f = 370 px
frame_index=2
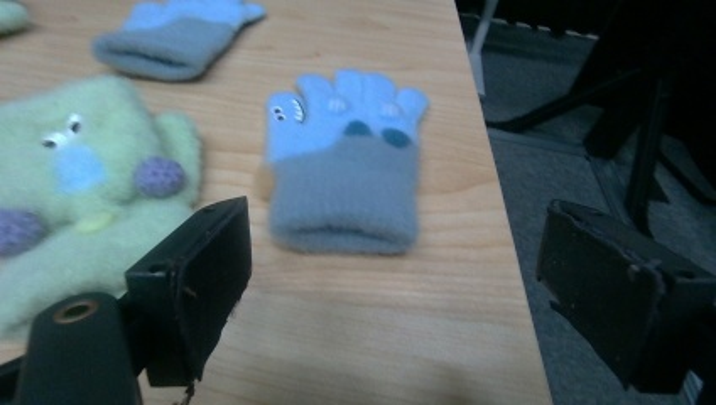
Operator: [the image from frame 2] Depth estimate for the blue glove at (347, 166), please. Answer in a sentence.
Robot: It's about 15.7 centimetres away.
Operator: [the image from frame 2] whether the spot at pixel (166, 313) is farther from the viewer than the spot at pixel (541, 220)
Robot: no
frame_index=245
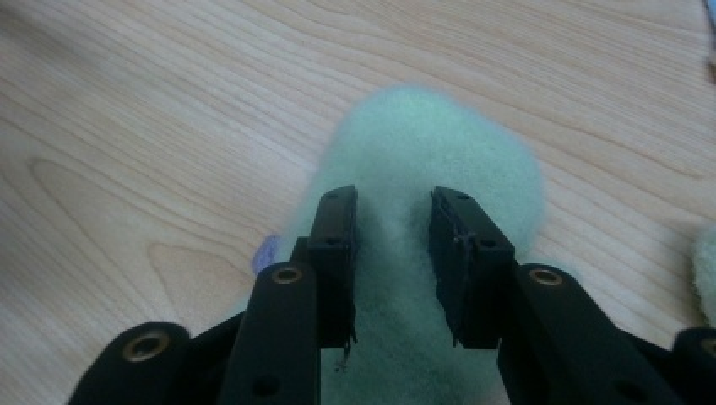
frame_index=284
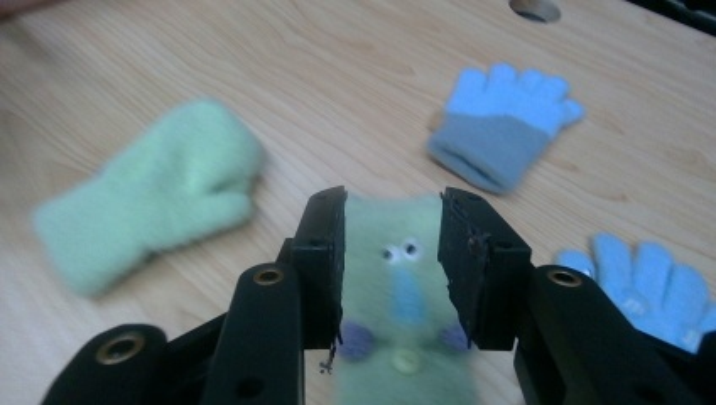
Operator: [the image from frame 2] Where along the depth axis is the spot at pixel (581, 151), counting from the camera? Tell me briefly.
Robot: About 122.5 centimetres from the camera.
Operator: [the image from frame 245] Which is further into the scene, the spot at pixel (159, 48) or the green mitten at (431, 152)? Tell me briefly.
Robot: Farther: the spot at pixel (159, 48)
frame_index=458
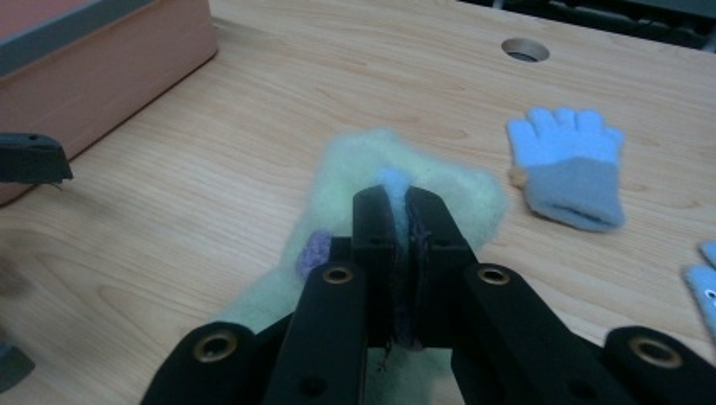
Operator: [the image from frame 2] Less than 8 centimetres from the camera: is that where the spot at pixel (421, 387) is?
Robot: no
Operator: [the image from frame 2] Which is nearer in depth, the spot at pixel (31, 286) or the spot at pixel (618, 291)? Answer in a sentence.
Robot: That would be the spot at pixel (618, 291).
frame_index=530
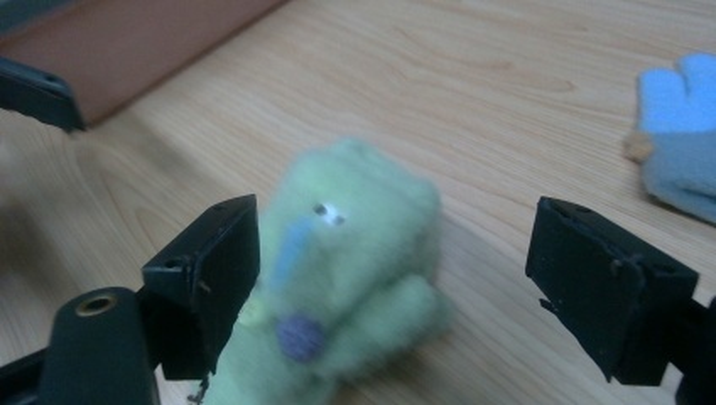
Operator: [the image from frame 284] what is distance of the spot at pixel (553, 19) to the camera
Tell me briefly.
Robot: 34.0 centimetres, roughly.
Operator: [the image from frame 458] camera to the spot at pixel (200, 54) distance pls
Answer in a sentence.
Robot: The spot at pixel (200, 54) sits about 34.2 centimetres away.
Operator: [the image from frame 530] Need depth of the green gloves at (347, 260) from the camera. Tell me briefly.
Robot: 13.0 centimetres from the camera.
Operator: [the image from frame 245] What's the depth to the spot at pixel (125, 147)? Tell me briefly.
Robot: About 13.5 centimetres.
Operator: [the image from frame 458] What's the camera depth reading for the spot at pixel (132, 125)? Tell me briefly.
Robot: About 29.4 centimetres from the camera.
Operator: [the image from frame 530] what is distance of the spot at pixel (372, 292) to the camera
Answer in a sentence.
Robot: The spot at pixel (372, 292) sits about 13.3 centimetres away.
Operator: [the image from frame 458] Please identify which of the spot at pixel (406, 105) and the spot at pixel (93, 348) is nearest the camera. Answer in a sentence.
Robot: Pretty sure it's the spot at pixel (93, 348).
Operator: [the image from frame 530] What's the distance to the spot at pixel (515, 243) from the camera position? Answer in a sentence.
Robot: I'd estimate 17.2 centimetres.
